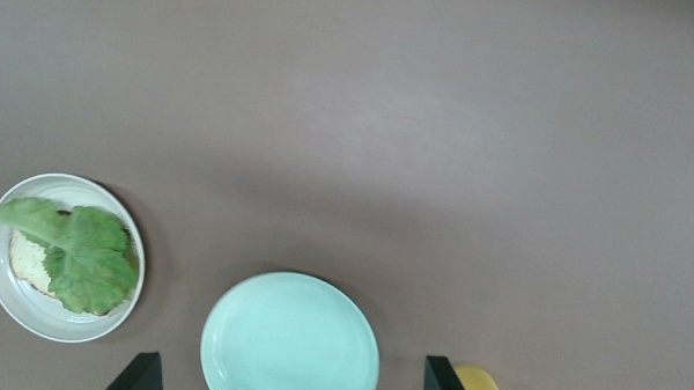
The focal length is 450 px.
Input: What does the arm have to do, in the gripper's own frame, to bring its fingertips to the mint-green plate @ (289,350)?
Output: 2.8 centimeters left; 14.6 centimeters down; 33.2 centimeters forward
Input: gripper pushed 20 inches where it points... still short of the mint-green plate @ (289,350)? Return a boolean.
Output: False
